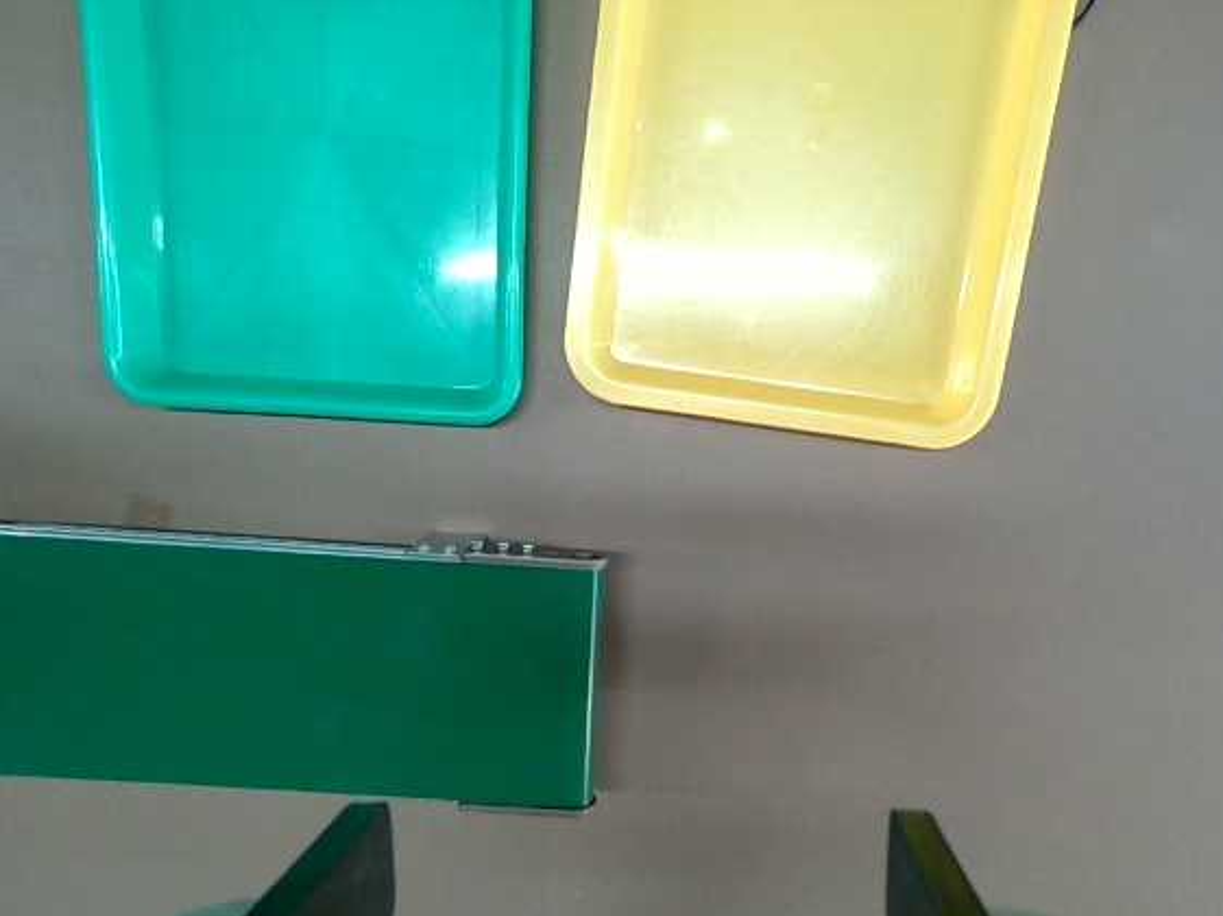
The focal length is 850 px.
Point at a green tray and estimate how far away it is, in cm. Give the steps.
Location: (312, 158)
Edge pixels: (94, 210), (524, 210)
Size in pixels = 524 − 94 = 430 px
Real size ≈ 25.2 cm
Depth = focal length × real size ÷ size in pixels = 850 × 25.2 ÷ 430 = 49.8 cm
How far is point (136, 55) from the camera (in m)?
0.49
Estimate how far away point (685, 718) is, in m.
0.58
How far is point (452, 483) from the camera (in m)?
0.55
